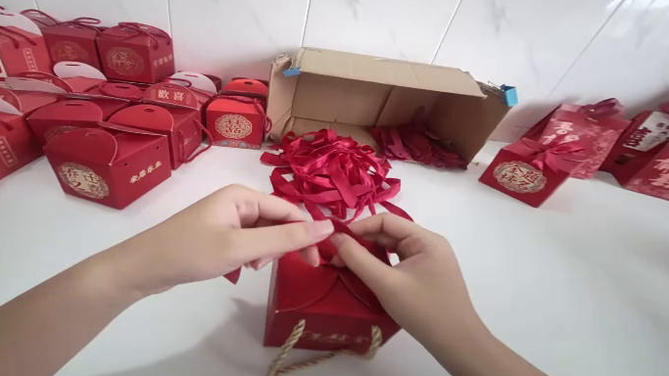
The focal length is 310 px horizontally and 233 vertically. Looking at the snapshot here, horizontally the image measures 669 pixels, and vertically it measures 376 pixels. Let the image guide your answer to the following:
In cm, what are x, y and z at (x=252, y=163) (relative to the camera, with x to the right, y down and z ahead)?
(-13.1, -5.0, 48.8)

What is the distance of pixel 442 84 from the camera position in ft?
1.50

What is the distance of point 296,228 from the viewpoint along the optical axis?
18.5 centimetres

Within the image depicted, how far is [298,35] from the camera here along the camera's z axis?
19.81 inches

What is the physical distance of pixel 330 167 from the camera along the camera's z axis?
1.458ft

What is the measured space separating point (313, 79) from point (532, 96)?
45.1cm

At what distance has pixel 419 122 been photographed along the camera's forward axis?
65.3cm

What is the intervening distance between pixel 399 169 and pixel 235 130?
11.61 inches

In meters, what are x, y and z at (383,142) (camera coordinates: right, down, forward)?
(0.092, -0.115, 0.594)

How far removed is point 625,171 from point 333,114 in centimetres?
56.5

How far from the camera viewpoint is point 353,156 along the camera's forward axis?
0.46 metres

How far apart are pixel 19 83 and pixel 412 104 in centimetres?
67.1

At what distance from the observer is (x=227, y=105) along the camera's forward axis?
45.4 cm

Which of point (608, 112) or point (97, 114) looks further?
point (608, 112)

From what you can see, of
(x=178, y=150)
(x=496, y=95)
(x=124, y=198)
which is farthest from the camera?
(x=496, y=95)

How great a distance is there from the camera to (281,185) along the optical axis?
438 millimetres

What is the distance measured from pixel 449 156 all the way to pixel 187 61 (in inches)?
21.83

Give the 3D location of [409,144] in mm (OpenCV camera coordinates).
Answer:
(137, -107, 581)

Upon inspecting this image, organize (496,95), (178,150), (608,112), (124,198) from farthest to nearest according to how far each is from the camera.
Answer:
(608,112), (496,95), (178,150), (124,198)

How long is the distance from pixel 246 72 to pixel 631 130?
758 mm

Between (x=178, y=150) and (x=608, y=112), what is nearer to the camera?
(x=178, y=150)

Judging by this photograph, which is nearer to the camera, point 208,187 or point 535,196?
point 208,187

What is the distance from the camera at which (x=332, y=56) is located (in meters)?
0.47
